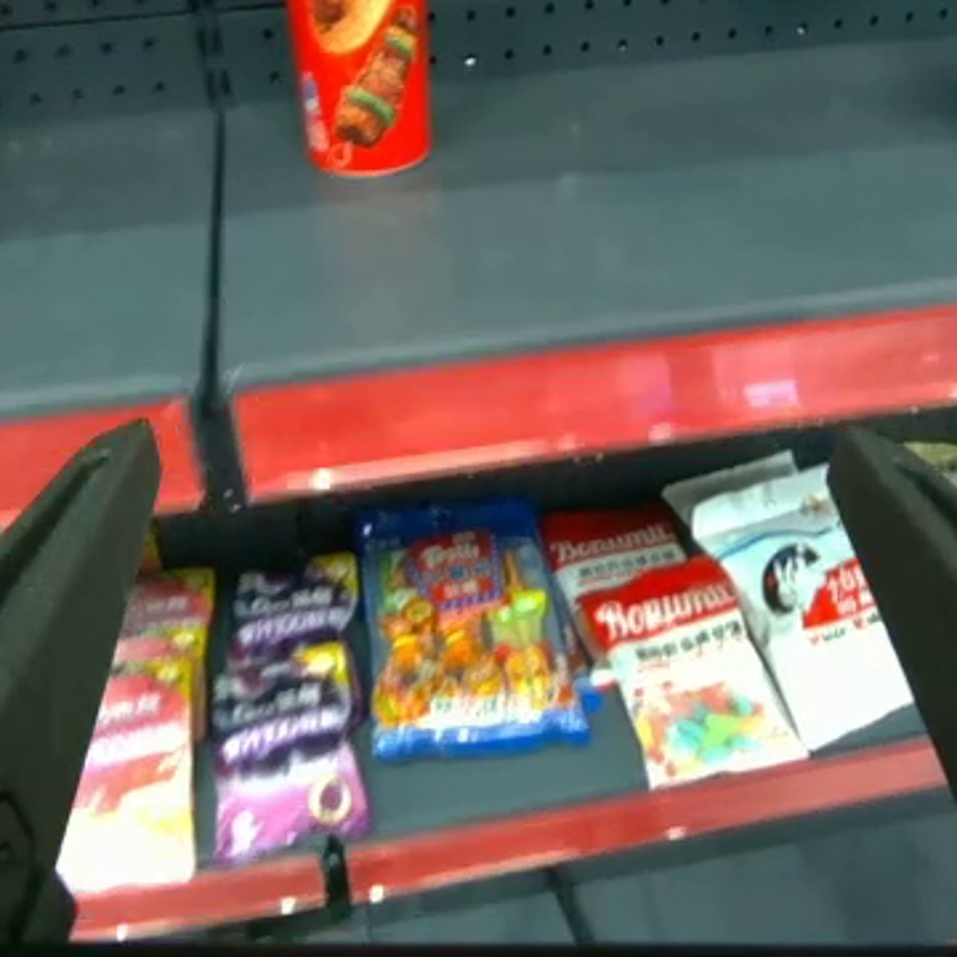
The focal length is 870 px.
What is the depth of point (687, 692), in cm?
66.3
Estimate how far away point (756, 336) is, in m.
0.337
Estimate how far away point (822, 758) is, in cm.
65.3
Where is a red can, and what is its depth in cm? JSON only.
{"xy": [362, 118], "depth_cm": 43.1}
